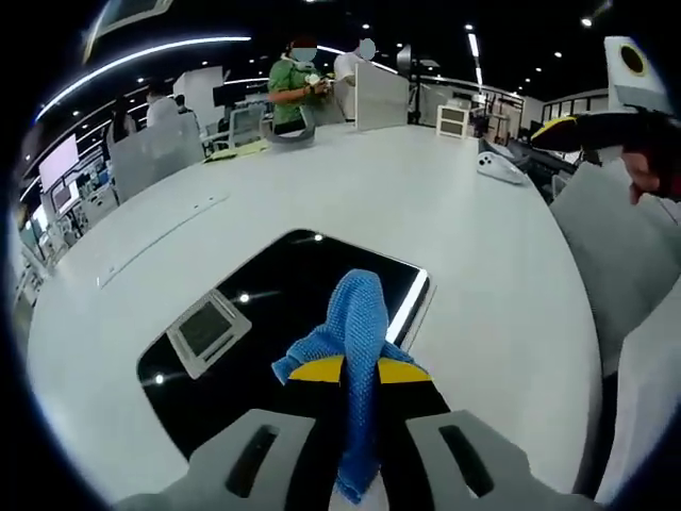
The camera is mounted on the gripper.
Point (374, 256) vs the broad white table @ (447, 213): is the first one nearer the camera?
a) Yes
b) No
a
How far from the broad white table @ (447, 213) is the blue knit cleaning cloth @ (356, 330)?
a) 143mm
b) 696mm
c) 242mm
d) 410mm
c
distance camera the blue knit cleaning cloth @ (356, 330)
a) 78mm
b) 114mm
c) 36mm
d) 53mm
b
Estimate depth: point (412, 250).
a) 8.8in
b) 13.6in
a
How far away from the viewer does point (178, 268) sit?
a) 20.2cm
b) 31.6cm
a
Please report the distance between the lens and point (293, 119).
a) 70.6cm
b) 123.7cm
b
